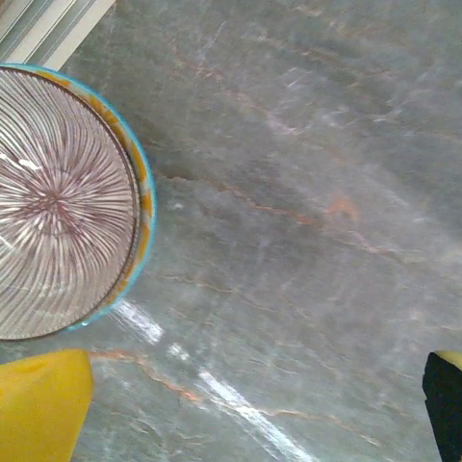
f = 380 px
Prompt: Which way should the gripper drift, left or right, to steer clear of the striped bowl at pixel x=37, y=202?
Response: right

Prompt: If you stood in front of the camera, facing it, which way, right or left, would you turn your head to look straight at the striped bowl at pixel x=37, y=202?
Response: right

